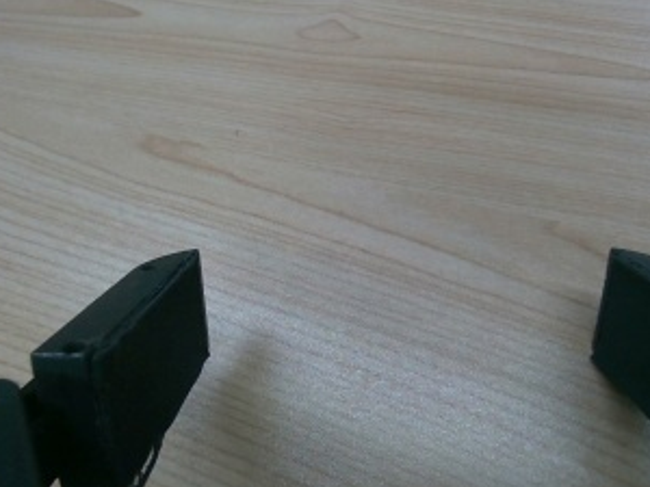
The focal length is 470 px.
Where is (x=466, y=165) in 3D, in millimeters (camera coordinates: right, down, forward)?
(38, -21, 123)

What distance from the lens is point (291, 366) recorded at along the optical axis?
0.106m

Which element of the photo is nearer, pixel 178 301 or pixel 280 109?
pixel 178 301

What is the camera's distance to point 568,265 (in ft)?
0.345

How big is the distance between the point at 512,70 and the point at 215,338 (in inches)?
4.41

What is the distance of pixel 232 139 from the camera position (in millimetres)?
141

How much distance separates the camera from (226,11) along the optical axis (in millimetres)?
170

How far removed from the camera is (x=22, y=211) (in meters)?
0.141

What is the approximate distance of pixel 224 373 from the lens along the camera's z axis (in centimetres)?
10.8

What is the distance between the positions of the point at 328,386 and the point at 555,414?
0.155 ft

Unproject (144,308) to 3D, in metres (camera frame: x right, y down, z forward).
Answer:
(-0.027, 0.010, 0.074)

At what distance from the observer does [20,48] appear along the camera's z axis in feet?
0.587

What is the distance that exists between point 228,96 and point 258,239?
5.4 centimetres

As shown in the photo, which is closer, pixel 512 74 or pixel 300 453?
pixel 300 453

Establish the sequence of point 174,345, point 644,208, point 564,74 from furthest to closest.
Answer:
point 564,74 → point 644,208 → point 174,345

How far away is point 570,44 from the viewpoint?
0.136 meters

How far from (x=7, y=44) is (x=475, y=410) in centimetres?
20.2

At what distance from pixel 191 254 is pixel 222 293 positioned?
0.097 ft

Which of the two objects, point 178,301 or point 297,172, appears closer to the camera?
point 178,301

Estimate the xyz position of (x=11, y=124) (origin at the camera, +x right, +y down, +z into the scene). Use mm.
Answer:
(-101, -39, 160)

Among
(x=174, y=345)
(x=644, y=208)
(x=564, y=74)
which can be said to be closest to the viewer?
(x=174, y=345)

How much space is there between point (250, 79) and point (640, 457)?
142 millimetres

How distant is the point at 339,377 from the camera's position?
0.103m
